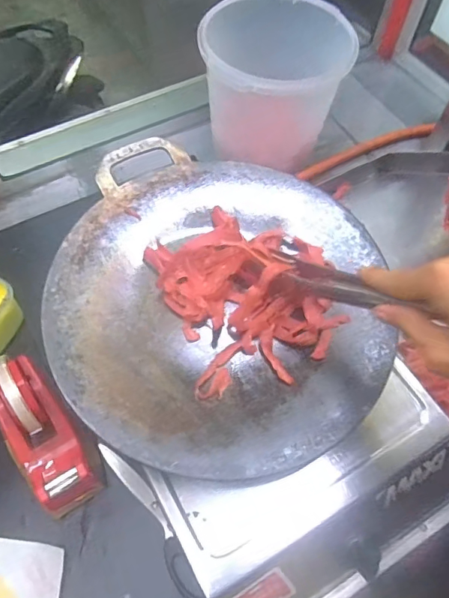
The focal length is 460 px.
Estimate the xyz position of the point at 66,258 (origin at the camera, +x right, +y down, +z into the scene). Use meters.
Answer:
(-0.161, -0.041, 0.466)

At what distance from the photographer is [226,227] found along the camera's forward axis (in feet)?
1.584

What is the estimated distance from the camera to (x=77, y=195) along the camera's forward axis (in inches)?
28.48

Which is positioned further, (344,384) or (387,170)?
(387,170)

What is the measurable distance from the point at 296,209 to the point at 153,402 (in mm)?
256

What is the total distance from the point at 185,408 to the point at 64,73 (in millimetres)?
1235

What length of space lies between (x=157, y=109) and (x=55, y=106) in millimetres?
685

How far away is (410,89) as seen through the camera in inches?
35.63

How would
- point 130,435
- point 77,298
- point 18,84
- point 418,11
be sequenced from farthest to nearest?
point 18,84
point 418,11
point 77,298
point 130,435

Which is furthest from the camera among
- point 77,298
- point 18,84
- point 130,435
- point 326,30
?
point 18,84

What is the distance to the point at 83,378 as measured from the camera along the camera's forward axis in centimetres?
41.4

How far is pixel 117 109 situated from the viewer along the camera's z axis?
2.680 ft

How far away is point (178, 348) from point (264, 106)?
0.413 m

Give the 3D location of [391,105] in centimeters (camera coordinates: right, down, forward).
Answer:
(33.7, -39.0, 94.3)

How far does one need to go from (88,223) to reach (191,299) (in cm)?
14.1

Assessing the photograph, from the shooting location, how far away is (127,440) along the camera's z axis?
1.261 ft

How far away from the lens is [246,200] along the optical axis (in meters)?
0.513

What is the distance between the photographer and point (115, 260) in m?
0.477

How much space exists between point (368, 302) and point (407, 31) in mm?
735

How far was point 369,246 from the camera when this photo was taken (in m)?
0.484

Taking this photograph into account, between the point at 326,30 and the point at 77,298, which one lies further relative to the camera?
the point at 326,30

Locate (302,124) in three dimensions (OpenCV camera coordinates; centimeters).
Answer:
(11.6, -25.9, 69.1)
